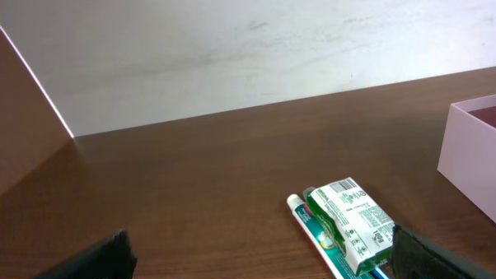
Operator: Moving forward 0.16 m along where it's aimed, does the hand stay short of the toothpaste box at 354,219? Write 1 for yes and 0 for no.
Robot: 0
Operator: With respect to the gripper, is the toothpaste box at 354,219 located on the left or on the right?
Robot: right
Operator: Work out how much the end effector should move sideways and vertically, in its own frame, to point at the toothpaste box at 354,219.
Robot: right 0.083 m and down 0.094 m
